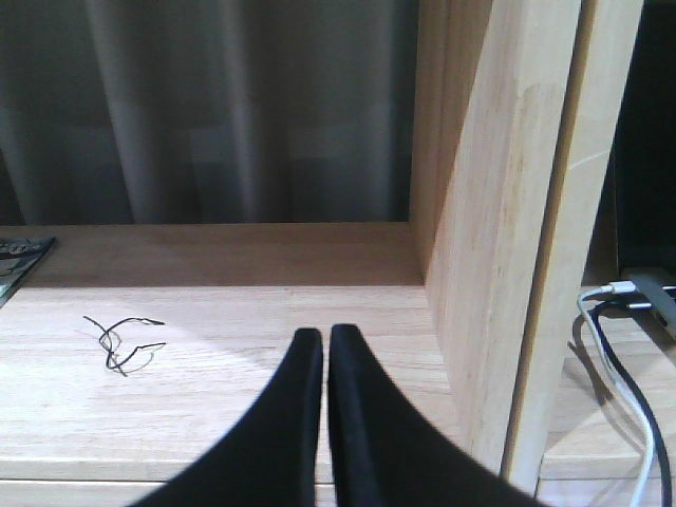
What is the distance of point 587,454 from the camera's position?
285mm

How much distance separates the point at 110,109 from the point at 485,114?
0.464 metres

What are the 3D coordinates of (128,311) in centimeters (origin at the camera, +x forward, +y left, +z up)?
(40.5, 15.3, -6.2)

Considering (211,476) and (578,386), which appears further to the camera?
(578,386)

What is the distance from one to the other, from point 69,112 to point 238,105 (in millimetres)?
188

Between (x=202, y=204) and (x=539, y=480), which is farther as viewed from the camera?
(x=202, y=204)

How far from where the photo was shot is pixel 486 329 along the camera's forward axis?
0.803 ft

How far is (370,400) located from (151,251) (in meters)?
0.442

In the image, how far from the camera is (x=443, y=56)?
1.156 ft

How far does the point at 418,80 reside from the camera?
0.481m

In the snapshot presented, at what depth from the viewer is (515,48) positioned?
19.7 centimetres

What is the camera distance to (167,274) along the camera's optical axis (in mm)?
453

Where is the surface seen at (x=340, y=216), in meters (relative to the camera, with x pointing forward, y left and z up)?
(0.625, -0.018, 0.017)

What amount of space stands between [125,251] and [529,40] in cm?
41.2

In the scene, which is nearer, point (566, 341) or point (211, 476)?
point (211, 476)

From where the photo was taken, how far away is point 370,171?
612 millimetres

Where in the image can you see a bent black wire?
[110,352]

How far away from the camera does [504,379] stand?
251 mm
